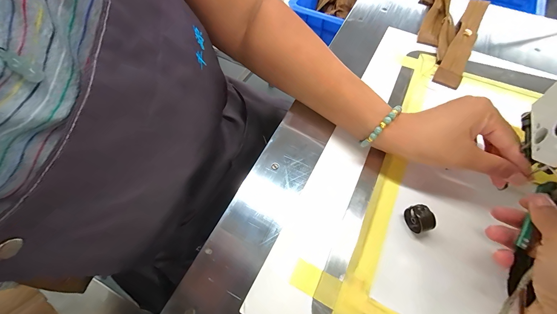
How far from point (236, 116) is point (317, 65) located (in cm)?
15.5

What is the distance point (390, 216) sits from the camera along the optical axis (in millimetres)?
252

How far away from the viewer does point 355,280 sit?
0.728ft

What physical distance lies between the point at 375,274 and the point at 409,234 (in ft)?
0.183

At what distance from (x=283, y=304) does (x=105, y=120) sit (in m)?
0.197

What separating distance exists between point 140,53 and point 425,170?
0.963 ft

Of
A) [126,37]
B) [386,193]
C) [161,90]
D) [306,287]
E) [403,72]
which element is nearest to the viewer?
[126,37]

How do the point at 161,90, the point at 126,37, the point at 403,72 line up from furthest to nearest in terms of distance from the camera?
the point at 403,72 → the point at 161,90 → the point at 126,37

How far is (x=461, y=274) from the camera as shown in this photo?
0.226 metres

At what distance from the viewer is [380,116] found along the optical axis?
9.63 inches

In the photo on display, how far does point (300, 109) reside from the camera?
31.6 centimetres

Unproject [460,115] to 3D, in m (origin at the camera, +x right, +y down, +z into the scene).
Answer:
(0.169, -0.039, 0.227)

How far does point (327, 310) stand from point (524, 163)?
0.735 feet

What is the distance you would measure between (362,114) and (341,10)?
0.499m

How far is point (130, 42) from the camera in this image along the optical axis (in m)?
0.149

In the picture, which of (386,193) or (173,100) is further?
(386,193)

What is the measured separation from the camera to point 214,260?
23.4 cm

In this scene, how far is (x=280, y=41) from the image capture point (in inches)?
10.69

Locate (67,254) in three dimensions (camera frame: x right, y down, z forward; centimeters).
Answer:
(-13.4, 6.2, 15.5)

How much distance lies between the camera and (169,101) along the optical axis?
0.598ft

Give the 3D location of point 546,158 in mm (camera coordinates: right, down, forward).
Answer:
(204, 1, 186)

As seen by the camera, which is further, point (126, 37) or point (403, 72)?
point (403, 72)
